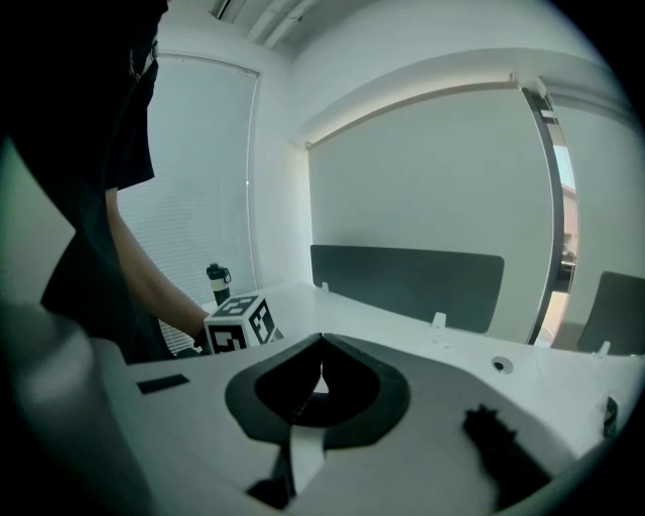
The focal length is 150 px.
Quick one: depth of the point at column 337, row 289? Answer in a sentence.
The image puts the point at column 337, row 289 at a depth of 742 millimeters.

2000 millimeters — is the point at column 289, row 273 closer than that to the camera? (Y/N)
Y

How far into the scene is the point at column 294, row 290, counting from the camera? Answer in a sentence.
The range from the camera to the point at column 294, row 290 is 846 millimeters.

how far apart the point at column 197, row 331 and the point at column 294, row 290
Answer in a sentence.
The direct distance between the point at column 197, row 331 and the point at column 294, row 290 works out to 666 millimeters.

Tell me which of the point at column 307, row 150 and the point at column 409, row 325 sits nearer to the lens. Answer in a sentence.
When the point at column 307, row 150 and the point at column 409, row 325 are compared by distance to the camera, the closer is the point at column 409, row 325.

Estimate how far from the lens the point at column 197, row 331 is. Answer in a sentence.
The point at column 197, row 331 is at a depth of 185 millimeters.

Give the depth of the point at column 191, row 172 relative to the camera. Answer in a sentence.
In this image, the depth of the point at column 191, row 172 is roughly 602 millimeters.

